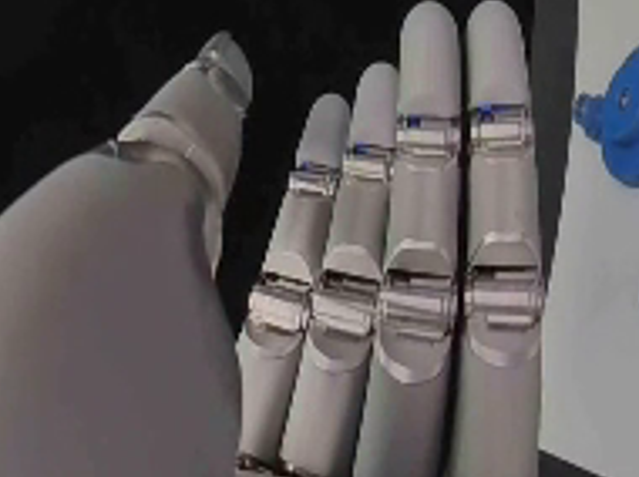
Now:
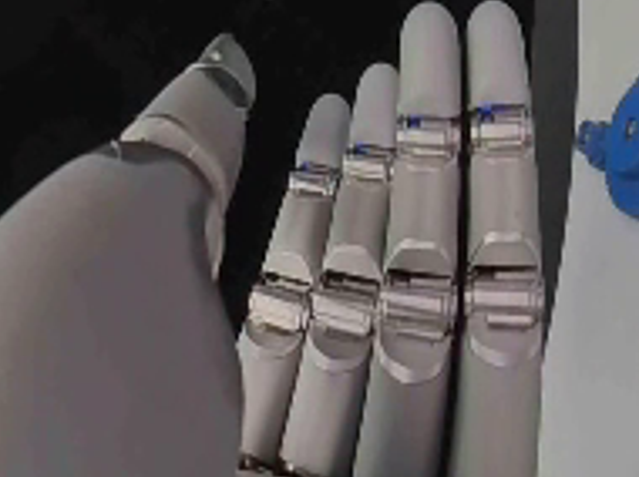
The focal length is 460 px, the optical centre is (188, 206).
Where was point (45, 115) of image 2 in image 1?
[53, 91]
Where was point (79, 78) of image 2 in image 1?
[86, 55]
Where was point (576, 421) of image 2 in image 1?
[573, 377]
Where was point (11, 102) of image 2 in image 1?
[19, 78]
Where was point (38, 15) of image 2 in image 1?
out of view
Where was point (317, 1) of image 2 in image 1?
out of view
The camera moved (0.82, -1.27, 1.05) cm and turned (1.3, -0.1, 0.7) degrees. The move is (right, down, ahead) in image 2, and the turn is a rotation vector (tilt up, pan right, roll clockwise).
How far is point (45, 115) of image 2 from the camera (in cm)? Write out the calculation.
In image 1: (53, 91)
Lens distortion: too large to triangulate
Depth by eye ≈ 64.9 cm
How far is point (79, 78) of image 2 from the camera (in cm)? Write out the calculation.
In image 1: (86, 55)
Lens distortion: too large to triangulate
Depth by eye ≈ 65.3 cm
